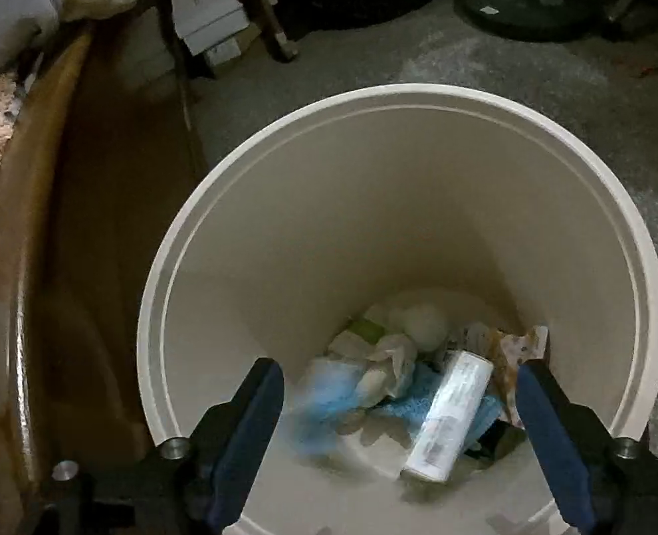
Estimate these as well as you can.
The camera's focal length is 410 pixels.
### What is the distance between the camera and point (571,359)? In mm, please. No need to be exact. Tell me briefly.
240 millimetres.

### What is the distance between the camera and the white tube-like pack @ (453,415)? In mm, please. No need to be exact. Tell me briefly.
288 millimetres.

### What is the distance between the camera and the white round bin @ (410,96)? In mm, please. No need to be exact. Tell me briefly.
232 millimetres.

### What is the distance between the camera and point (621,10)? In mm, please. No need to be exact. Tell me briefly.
607 millimetres.

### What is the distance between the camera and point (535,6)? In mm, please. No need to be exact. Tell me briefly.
717 millimetres.

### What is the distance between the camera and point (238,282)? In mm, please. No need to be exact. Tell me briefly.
281 millimetres.

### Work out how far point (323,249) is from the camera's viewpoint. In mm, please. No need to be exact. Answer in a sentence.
The depth is 321 millimetres.

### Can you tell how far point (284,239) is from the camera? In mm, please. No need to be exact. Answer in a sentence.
Its depth is about 294 millimetres.

